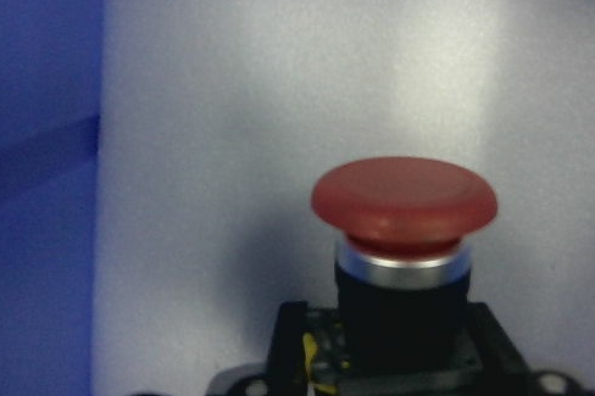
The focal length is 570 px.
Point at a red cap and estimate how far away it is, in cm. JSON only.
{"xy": [398, 206], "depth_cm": 12.3}
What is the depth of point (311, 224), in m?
0.152
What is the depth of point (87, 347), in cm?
15.5
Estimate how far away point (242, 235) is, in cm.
15.2
